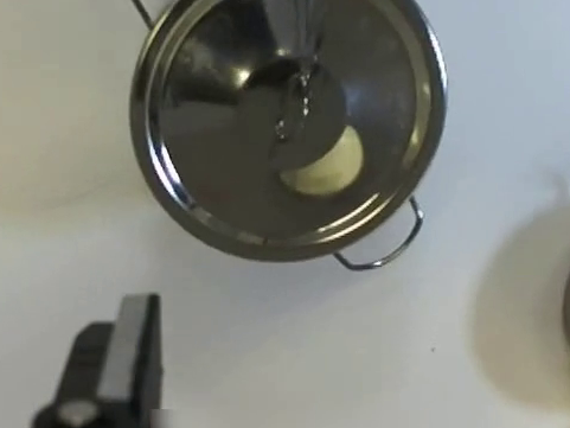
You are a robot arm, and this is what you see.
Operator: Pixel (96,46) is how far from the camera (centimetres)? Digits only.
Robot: 31.8
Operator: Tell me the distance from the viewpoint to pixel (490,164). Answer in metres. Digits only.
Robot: 0.359
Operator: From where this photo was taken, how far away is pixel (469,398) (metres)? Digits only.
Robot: 0.393
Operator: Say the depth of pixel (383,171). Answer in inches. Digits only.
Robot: 10.8
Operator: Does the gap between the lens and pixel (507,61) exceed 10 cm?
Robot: Yes.
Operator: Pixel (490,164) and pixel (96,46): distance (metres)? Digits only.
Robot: 0.163
